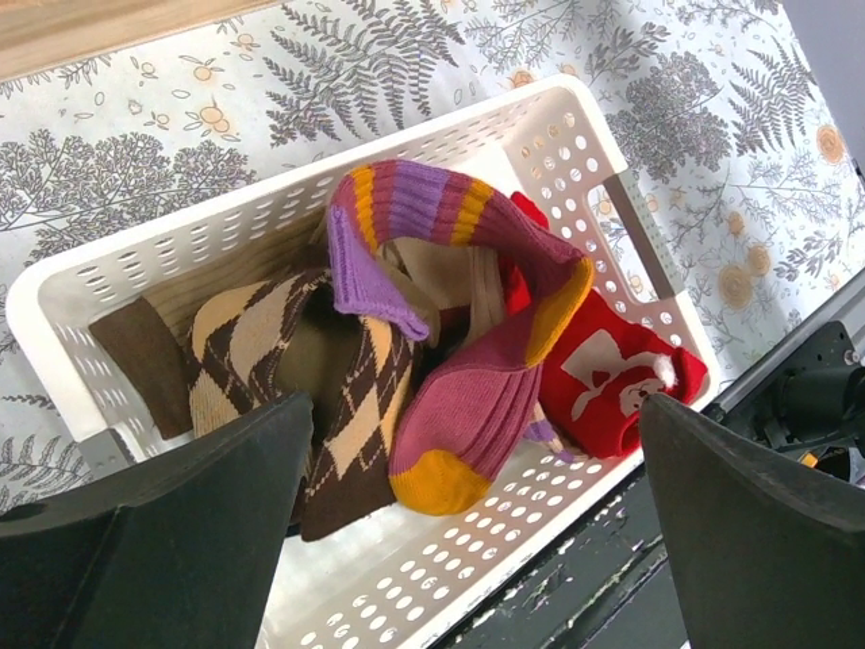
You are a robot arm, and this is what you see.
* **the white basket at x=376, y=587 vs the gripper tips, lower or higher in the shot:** lower
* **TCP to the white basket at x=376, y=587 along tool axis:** 11 millimetres
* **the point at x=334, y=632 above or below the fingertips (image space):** below
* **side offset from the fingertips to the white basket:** left: 56 millimetres
